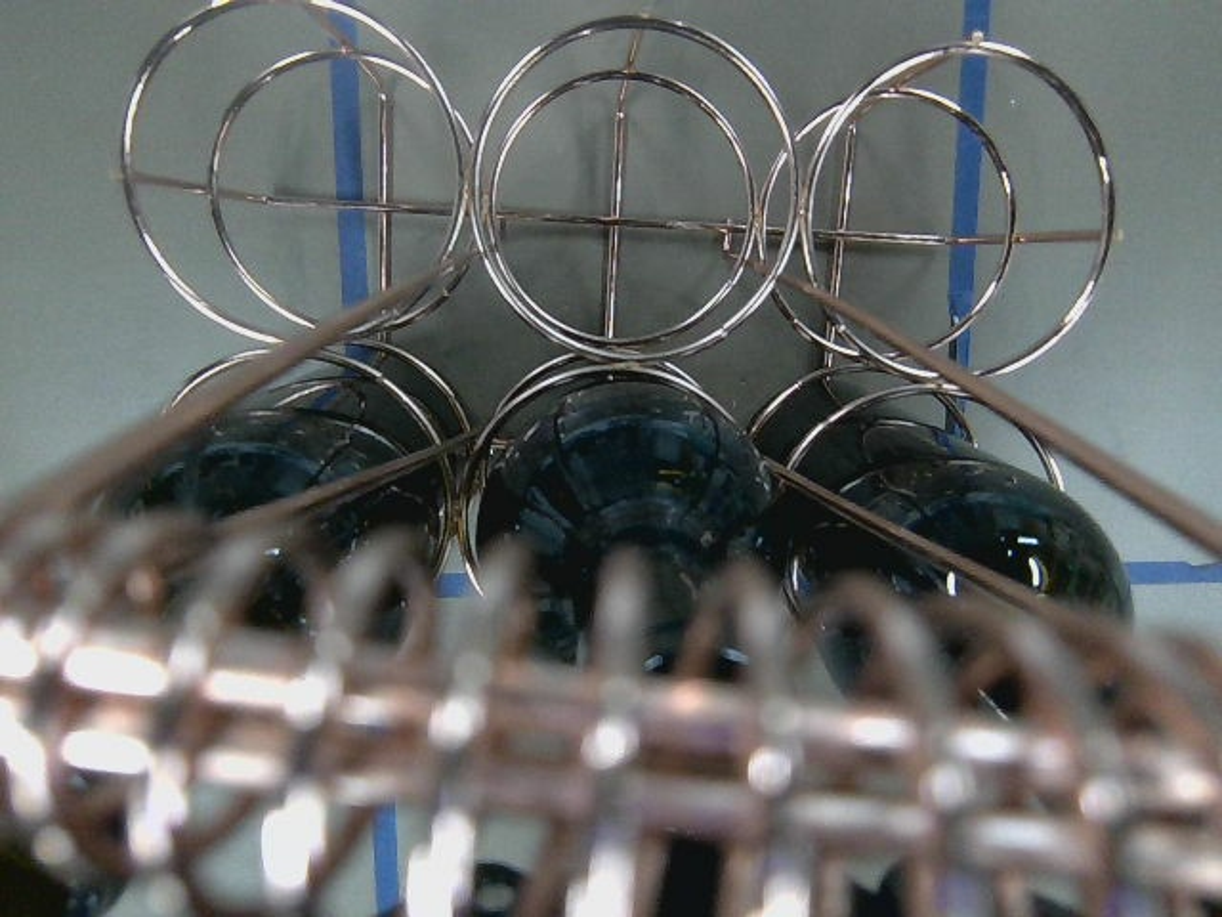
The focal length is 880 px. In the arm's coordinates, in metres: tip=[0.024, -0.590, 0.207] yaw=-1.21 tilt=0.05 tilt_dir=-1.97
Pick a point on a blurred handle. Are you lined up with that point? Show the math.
Blurred handle: at (573, 747)
Where the gripper would land: (626, 537)
Error right in the picture ~ -0.017 m
Error up in the picture ~ 0.045 m, ignoring height (the point only appears below the landing spot because of the viewpoint)
Picture right, in the arm's axes = (cos(yaw), sin(yaw)) = (cos(-1.21), sin(-1.21)) = (0.353, -0.936)
Picture up, in the arm's axes = (-sin(yaw), cos(yaw)) = (0.936, 0.353)
Move = error right * picture right + error up * picture up = -0.017 * (0.353, -0.936) + 0.045 * (0.936, 0.353) = (0.036, 0.032) m
Goal = tip + move = (0.024, -0.590) + (0.036, 0.032) = (0.060, -0.558) m
Length of the move = sqrt(0.036**2 + 0.032**2) = 0.048 m
Lined up (within 0.02 m)? 0.048 >= 0.02, so no
